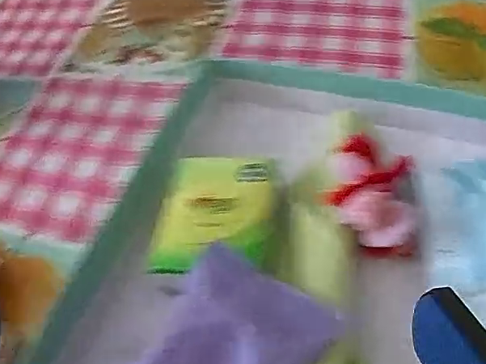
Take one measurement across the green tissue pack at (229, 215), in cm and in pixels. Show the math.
Actual size: about 5.0 cm
Opposite edges: (159, 214), (277, 217)
Apparent size = sqrt((277 - 159)^2 + (217 - 214)^2) = 118 px
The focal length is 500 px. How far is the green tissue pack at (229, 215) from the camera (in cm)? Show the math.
Distance from the camera = focal length * actual size / apparent size = 500 * 5.0 / 118 = 21.2 cm
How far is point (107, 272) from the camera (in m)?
0.215
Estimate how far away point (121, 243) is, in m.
0.223
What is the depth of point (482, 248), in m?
0.173
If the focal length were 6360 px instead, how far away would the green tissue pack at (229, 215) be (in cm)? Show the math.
Distance from the camera = focal length * actual size / apparent size = 6360 * 5.0 / 118 = 269.5 cm
